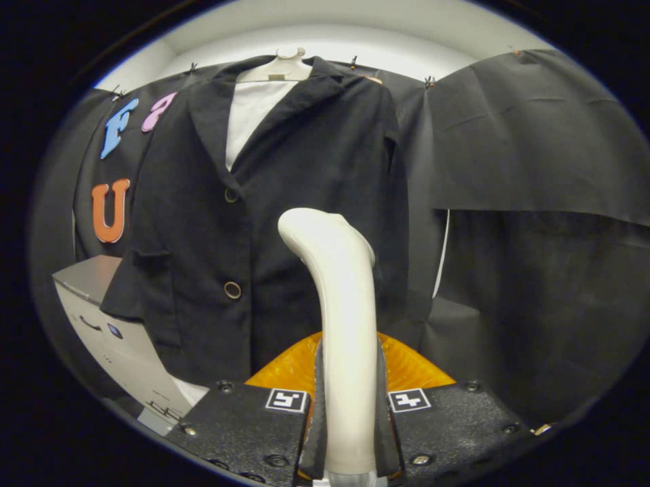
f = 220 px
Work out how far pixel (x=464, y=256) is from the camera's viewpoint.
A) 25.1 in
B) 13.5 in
A
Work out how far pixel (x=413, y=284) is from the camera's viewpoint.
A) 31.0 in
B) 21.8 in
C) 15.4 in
A
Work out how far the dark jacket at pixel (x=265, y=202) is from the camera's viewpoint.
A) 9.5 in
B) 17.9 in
A
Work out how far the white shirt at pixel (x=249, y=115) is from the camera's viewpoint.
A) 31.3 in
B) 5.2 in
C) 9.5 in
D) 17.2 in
C
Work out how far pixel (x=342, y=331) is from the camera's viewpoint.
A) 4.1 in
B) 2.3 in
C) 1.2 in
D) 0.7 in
A
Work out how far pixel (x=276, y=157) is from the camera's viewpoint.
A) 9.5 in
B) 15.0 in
A
